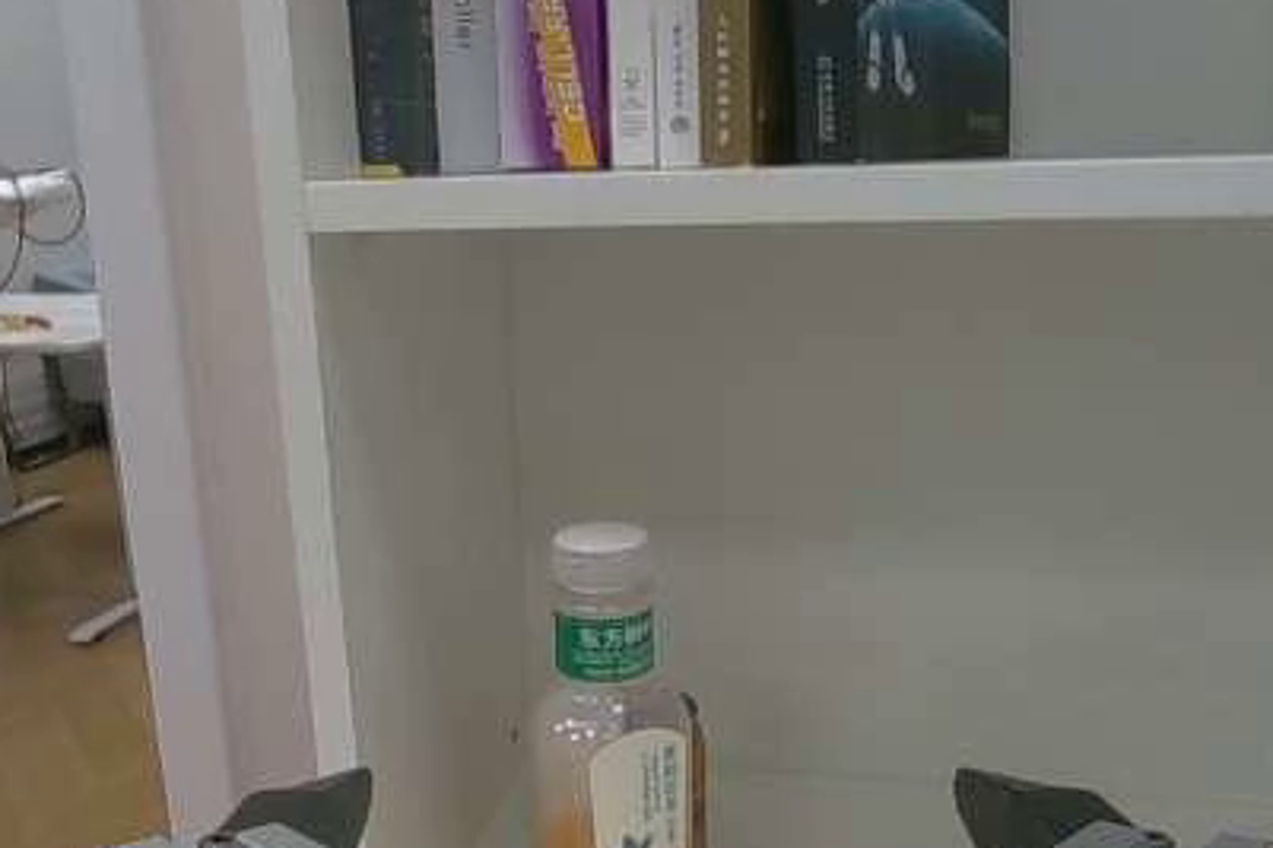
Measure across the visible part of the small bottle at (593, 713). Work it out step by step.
True size ≈ 6.9 cm
Edges: (530, 719), (694, 706)
Apparent size = √((694 − 530)² + (719 − 706)²) = 165 px
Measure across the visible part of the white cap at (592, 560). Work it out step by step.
True size ≈ 3.8 cm
Edges: (553, 560), (649, 560)
Apparent size = 649 − 553 = 96 px
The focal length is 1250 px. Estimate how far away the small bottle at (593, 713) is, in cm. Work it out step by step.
Distance = focal length × true size / apparent size = 1250 × 6.9 / 165 = 52.3 cm
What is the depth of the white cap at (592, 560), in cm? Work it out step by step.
Distance = focal length × true size / apparent size = 1250 × 3.8 / 96 = 49.5 cm
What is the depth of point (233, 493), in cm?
76.8
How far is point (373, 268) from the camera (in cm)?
50.9
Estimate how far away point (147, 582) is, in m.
0.784
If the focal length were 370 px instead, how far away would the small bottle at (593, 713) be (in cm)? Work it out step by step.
Distance = focal length × true size / apparent size = 370 × 6.9 / 165 = 15.5 cm
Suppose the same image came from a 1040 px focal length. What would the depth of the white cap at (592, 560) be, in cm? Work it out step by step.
Distance = focal length × true size / apparent size = 1040 × 3.8 / 96 = 41.2 cm
